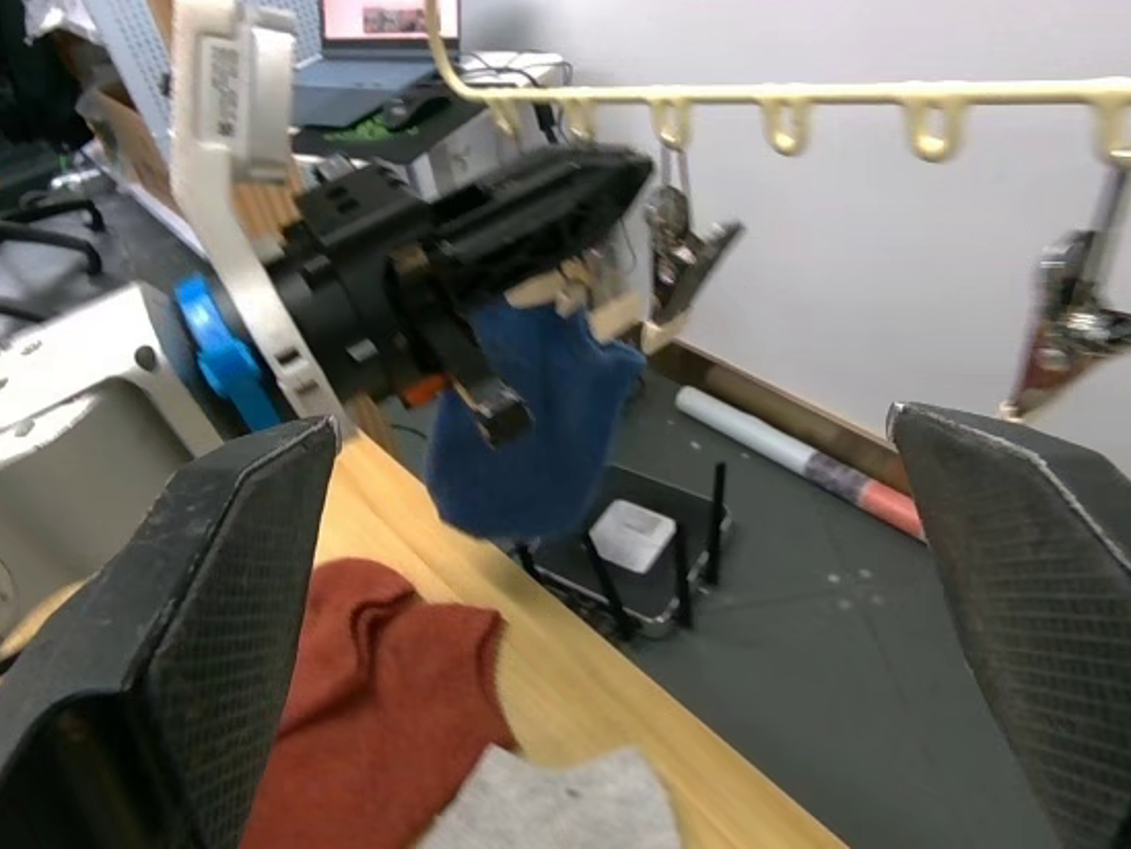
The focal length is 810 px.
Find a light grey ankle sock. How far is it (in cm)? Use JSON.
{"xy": [604, 802], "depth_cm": 31.5}
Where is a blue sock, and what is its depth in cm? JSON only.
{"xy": [528, 489], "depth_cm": 33.7}
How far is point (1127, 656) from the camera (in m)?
0.064
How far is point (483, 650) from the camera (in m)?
0.376
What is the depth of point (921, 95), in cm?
16.7
